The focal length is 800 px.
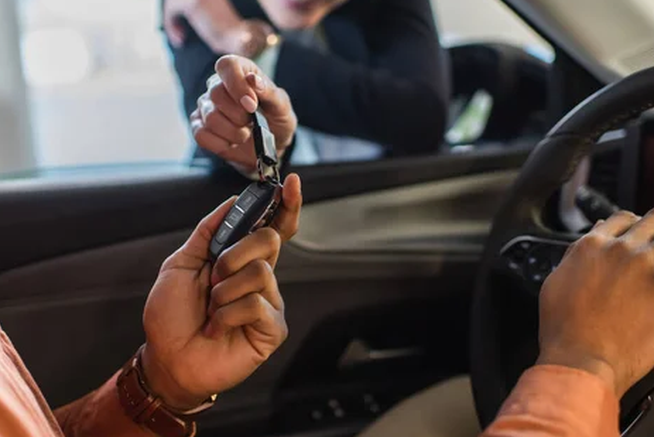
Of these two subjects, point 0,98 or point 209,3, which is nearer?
point 209,3

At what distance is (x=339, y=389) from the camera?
54.9 inches

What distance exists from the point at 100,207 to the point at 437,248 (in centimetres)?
57

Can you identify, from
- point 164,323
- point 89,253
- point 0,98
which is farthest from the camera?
point 0,98

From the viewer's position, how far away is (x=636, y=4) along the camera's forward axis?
1164mm

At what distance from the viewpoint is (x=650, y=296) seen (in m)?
0.66

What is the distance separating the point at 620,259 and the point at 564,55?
0.72 m

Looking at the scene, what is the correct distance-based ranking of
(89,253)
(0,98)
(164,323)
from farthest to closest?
(0,98) → (89,253) → (164,323)

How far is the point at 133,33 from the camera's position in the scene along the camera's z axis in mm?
2005

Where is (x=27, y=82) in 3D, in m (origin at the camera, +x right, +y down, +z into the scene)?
(-0.73, -0.33, 1.95)

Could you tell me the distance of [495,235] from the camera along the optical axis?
103cm

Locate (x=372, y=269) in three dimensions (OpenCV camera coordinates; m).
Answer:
(0.08, 0.09, 1.37)

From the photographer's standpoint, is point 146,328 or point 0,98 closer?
point 146,328

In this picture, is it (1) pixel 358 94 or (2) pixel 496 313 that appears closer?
(2) pixel 496 313

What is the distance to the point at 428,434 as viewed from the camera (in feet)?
3.47

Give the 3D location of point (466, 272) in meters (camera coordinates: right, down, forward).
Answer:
(0.25, 0.10, 1.43)

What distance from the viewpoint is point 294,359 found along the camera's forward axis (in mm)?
1344

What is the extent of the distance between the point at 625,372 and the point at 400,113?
33.3 inches

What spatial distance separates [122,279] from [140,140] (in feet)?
2.16

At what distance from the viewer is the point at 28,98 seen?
76.8 inches

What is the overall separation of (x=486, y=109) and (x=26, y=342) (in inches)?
41.1

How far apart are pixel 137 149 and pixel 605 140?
0.98 metres

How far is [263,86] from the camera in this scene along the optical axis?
38.0 inches
